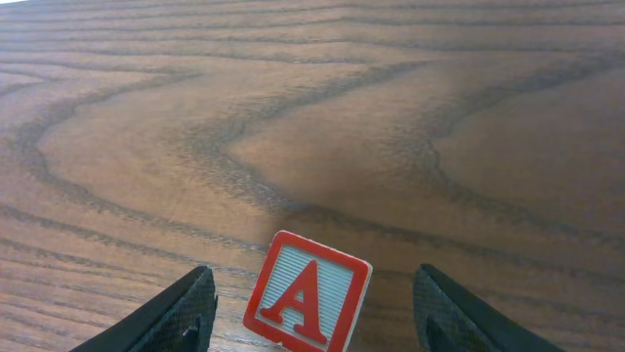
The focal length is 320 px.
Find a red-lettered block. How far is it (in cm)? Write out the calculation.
Location: (303, 311)
Edges: (259, 279), (356, 316)
Apparent size = sqrt((356 - 259)**2 + (316 - 279)**2) = 104 px
Real size ~ 2.8 cm
Depth = focal length * real size / apparent size = 320 * 2.8 / 104 = 8.6 cm
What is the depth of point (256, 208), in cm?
13.2
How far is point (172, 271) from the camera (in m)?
0.13
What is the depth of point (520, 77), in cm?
12.5
